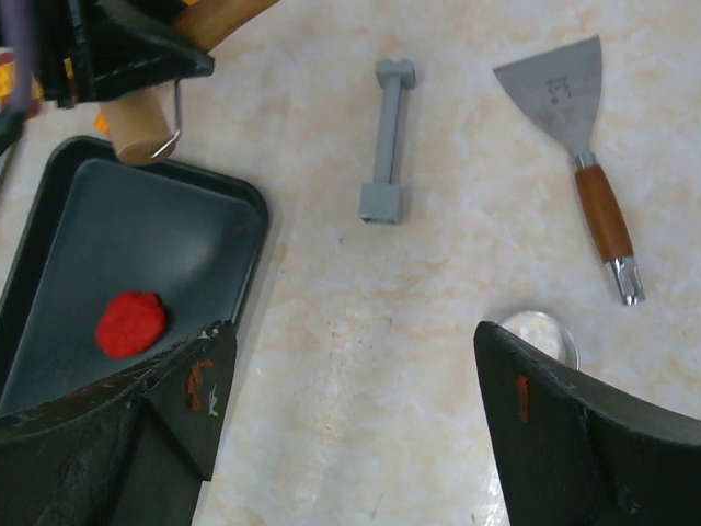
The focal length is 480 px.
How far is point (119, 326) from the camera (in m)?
0.440
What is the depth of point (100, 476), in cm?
7.6
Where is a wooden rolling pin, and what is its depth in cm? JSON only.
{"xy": [207, 30], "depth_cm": 30.0}
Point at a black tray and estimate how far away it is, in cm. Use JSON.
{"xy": [152, 229], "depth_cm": 46.0}
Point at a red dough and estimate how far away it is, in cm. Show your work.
Position in the image: (133, 322)
Opposite edges: (116, 298), (142, 351)
Span in pixels = sqrt((142 - 116)^2 + (351 - 298)^2) = 59 px
Real span: about 5.6 cm
Distance from the camera = focal length * real span / span in pixels = 480 * 5.6 / 59 = 45.6 cm
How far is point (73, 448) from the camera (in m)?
0.069
